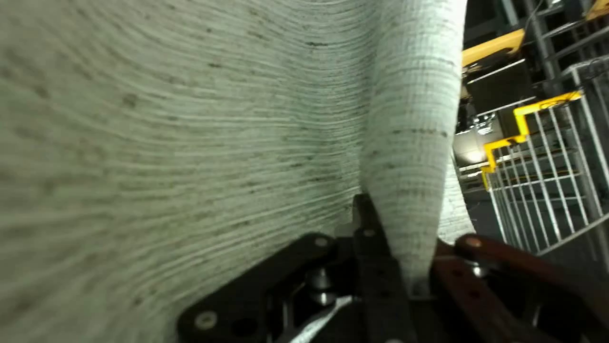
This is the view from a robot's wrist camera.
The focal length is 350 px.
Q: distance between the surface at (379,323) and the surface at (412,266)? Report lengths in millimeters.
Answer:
roughly 43 mm
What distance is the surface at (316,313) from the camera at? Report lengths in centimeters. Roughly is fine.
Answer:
roughly 12 cm
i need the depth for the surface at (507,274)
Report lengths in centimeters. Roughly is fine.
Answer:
roughly 11 cm
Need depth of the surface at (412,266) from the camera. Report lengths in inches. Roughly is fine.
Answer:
roughly 5 in
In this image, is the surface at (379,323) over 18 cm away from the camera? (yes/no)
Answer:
no
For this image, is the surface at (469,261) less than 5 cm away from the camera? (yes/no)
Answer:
no
